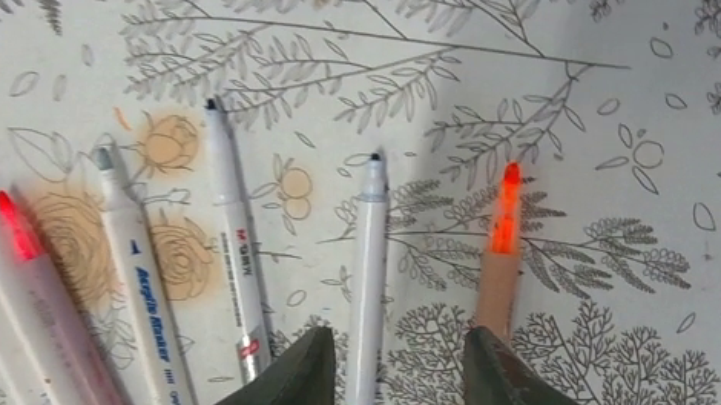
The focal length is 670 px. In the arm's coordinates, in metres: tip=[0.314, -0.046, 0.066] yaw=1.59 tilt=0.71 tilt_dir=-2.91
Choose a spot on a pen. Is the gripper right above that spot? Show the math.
Pen: at (373, 201)
Going straight down, the gripper lands at: (435, 282)
Offset right in the image ≈ -0.017 m
Offset up in the image ≈ 0.026 m
Image right, in the arm's axes = (cos(yaw), sin(yaw)) = (cos(1.59), sin(1.59)) = (-0.019, 1.000)
Image up, in the arm's axes = (-sin(yaw), cos(yaw)) = (-1.000, -0.019)
Move = offset right × image right + offset up × image up = -0.017 × (-0.019, 1.000) + 0.026 × (-1.000, -0.019) = (-0.026, -0.017) m
New position = tip + move = (0.314, -0.046) + (-0.026, -0.017) = (0.288, -0.063) m
Length of the move = √((-0.026)² + (-0.017)²) = 0.031 m
Lined up (within 0.02 m)? 0.031 ≥ 0.02, so no
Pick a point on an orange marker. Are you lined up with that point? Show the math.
Orange marker: at (500, 260)
Going straight down, the gripper lands at: (435, 282)
Offset right in the image ≈ 0.020 m
Offset up in the image ≈ 0.009 m
Image right, in the arm's axes = (cos(yaw), sin(yaw)) = (cos(1.59), sin(1.59)) = (-0.019, 1.000)
Image up, in the arm's axes = (-sin(yaw), cos(yaw)) = (-1.000, -0.019)
Move = offset right × image right + offset up × image up = 0.020 × (-0.019, 1.000) + 0.009 × (-1.000, -0.019) = (-0.009, 0.020) m
New position = tip + move = (0.314, -0.046) + (-0.009, 0.020) = (0.305, -0.026) m
Length of the move = √((-0.009)² + 0.020²) = 0.022 m
Lined up (within 0.02 m)? 0.022 ≥ 0.02, so no
